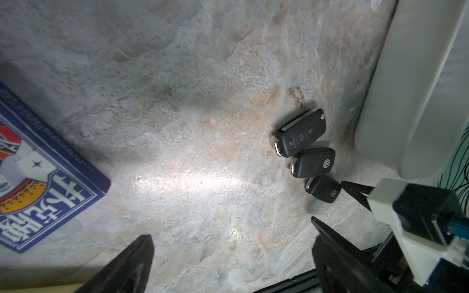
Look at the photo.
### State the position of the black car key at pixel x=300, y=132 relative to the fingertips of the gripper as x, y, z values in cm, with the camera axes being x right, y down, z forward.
(7.3, -6.6, 8.0)

